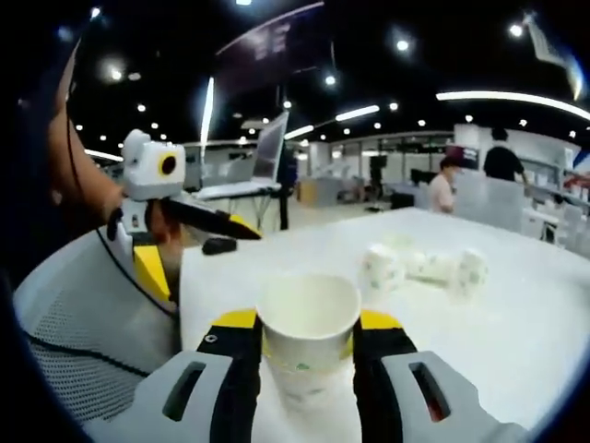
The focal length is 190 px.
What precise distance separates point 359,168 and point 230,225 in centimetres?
516.7

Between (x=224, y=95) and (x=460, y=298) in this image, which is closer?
(x=460, y=298)

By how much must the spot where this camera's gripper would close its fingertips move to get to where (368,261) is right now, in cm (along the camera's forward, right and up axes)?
(13.6, 7.8, 0.3)

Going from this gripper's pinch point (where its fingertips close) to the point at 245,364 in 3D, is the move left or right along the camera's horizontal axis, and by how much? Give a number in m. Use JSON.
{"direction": "left", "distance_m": 0.033}

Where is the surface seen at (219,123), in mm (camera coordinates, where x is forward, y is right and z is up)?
(4573, -2368, 2828)

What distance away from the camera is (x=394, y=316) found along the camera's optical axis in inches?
9.28

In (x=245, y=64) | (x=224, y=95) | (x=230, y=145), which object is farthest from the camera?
(x=230, y=145)

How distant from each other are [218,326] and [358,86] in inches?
169.99

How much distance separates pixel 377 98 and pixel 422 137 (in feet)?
5.566

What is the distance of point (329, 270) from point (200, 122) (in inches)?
216.62

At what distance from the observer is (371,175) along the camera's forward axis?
15.296ft

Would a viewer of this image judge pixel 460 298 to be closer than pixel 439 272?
Yes

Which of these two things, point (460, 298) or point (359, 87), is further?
point (359, 87)

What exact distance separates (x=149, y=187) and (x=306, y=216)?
4.054 metres

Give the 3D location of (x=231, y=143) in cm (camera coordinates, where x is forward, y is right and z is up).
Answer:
(496.2, -207.0, 230.3)

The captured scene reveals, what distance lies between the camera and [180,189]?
209 millimetres

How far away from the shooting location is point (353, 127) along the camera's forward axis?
15.928ft

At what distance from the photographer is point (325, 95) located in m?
3.646

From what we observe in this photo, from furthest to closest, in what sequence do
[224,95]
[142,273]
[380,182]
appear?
[380,182], [224,95], [142,273]

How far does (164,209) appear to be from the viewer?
0.203m

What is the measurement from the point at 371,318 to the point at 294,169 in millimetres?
5366

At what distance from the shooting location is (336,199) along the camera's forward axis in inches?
201.62

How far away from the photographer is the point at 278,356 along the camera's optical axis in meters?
0.089

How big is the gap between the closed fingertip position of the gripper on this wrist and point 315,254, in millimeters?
341

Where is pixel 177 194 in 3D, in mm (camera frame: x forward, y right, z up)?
(209, -161, 38)

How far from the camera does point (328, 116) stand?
469.8 centimetres

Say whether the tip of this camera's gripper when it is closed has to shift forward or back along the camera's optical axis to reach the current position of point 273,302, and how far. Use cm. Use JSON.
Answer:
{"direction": "back", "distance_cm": 2.9}
